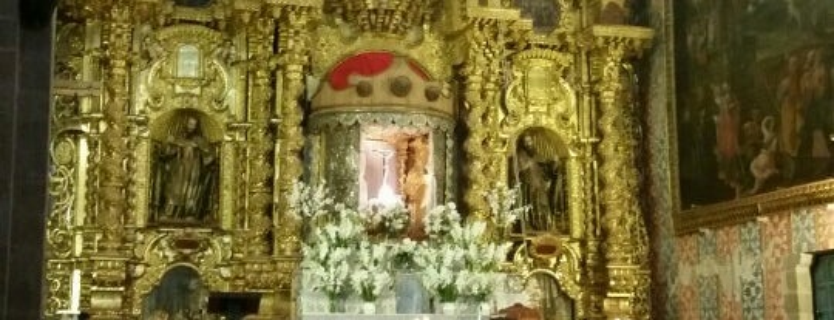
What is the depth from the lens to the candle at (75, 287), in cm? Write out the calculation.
Edge pixels: (76, 268), (74, 311)
Physical span parallel to the image plane ~ 38.0 cm
Apparent span = sqrt((76 - 74)**2 + (311 - 268)**2) = 43 px
Focal length ~ 1160 px
Depth = focal length * physical span / apparent span = 1160 * 38.0 / 43 = 1025.1 cm
